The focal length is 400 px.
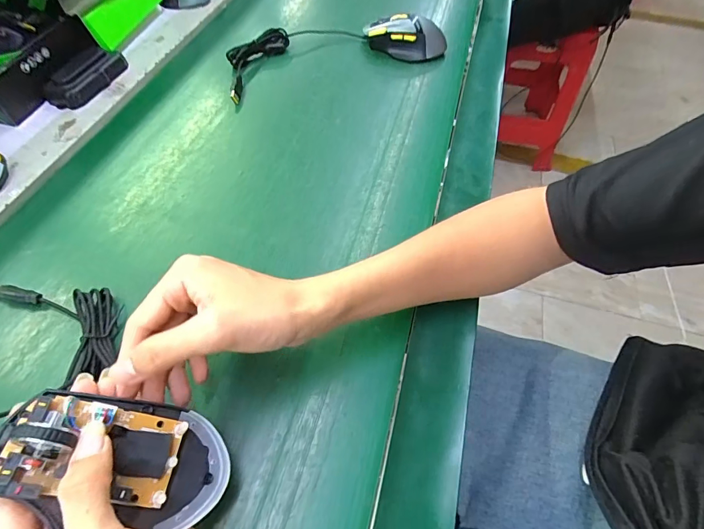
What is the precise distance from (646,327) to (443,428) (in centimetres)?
115.2

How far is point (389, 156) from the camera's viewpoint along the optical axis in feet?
1.48

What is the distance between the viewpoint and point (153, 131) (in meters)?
0.46

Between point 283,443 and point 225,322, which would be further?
point 283,443

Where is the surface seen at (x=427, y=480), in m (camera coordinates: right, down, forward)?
(0.050, 0.144, 0.268)

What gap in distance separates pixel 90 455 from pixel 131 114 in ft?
1.34

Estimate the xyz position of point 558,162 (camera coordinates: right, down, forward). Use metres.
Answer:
(0.797, -0.395, 1.538)

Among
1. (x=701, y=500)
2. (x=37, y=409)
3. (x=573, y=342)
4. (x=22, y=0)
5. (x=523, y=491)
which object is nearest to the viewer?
(x=37, y=409)

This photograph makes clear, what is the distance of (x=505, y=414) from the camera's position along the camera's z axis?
383 mm

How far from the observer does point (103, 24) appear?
1.983ft

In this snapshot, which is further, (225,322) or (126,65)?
(126,65)

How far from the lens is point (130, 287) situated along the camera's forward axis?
1.143 feet

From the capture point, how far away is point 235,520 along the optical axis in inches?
10.03

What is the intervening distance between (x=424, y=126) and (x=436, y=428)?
35.8cm

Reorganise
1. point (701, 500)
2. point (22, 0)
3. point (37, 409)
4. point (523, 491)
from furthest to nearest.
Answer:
1. point (22, 0)
2. point (523, 491)
3. point (701, 500)
4. point (37, 409)

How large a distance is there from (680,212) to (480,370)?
8.62 inches

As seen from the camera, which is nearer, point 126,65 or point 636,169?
point 636,169

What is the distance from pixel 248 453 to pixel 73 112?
0.44 m

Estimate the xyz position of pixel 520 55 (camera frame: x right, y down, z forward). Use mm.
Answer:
(524, -653, 1238)

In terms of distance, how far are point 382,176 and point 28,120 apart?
16.38 inches

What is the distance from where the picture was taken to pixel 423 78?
55.3 cm

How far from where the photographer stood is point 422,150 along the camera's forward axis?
467 millimetres

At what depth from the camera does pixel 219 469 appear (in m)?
0.24
